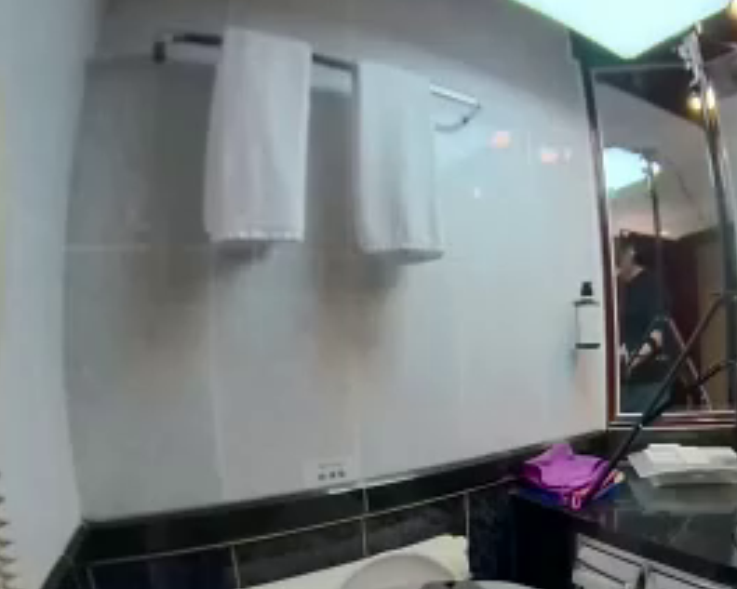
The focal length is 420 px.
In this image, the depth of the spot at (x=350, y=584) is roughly 48.7 centimeters.
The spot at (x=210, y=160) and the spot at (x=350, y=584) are 63.2 centimeters apart.
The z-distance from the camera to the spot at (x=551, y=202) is 98.2 centimeters.
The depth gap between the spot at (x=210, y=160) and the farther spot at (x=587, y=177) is 43.2 centimeters.
